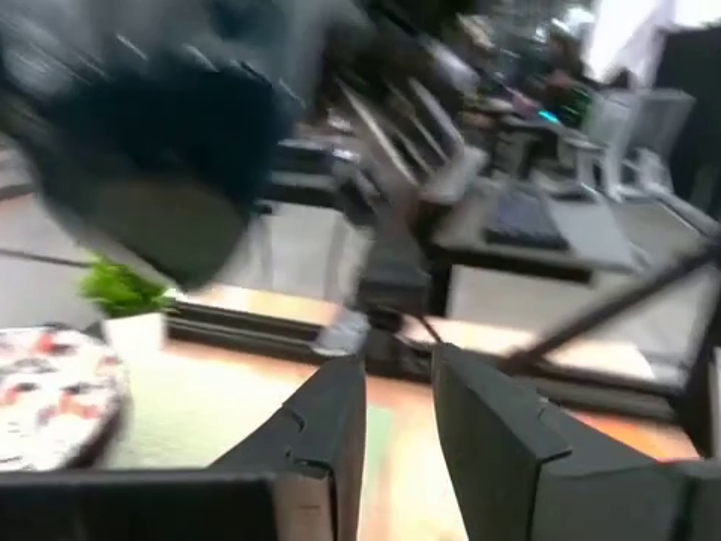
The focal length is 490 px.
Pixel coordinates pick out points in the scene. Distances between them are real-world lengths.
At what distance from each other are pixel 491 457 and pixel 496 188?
4.241ft

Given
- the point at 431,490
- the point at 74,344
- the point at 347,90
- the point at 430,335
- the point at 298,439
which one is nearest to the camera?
the point at 298,439

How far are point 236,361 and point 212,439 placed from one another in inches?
5.59

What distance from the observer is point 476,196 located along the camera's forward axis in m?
1.24

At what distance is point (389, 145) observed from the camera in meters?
0.20

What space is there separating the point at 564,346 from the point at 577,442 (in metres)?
0.58

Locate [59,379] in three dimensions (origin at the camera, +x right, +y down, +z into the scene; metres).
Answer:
(-0.157, 0.057, 0.247)

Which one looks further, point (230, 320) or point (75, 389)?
point (230, 320)

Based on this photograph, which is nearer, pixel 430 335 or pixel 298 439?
pixel 298 439

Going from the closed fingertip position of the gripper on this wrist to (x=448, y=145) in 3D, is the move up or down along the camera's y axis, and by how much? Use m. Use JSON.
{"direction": "up", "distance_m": 0.070}

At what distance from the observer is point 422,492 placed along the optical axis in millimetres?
462

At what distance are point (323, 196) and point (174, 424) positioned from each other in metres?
0.59

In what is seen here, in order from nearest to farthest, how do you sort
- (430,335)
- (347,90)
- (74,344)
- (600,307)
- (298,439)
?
(298,439)
(347,90)
(74,344)
(600,307)
(430,335)

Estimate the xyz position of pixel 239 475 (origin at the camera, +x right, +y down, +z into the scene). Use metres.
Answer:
(-0.009, 0.015, 0.035)

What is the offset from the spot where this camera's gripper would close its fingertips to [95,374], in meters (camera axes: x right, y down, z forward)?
(-0.142, 0.033, 0.131)

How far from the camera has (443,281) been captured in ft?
3.28

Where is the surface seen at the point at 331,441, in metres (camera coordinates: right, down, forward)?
(-0.004, 0.023, 0.064)

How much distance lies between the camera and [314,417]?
7.1 centimetres

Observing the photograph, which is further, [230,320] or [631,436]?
[230,320]

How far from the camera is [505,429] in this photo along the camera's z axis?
0.07 metres

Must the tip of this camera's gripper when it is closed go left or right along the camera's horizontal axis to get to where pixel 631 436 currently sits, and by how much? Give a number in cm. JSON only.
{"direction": "right", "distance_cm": 29.9}

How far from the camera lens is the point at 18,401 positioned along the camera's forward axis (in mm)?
245

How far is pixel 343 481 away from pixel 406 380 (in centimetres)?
57.3

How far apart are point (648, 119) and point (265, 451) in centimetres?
371.5

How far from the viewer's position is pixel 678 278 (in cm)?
51.8

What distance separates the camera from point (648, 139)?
3.20 metres

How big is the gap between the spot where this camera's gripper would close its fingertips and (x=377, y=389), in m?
0.51
